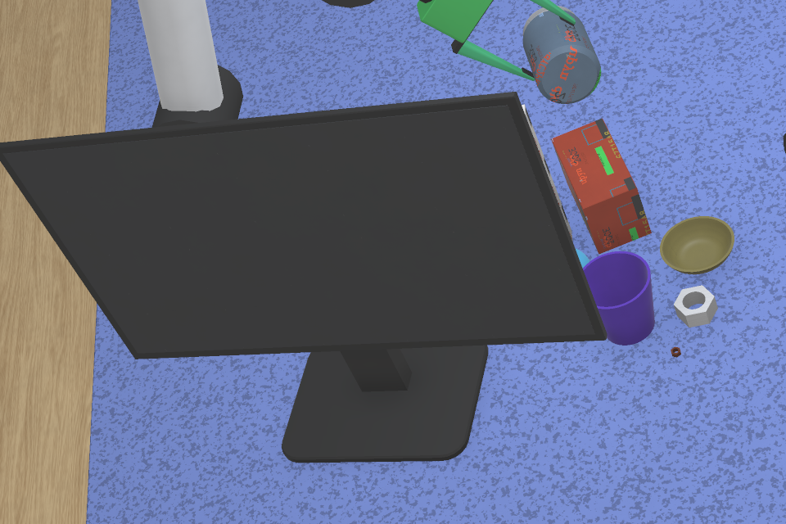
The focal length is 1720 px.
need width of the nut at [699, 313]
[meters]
About 0.04 m.
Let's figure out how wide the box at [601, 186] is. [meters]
About 0.07 m.
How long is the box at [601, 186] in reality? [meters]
About 0.15 m.
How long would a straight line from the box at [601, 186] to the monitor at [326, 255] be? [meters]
About 0.36 m.
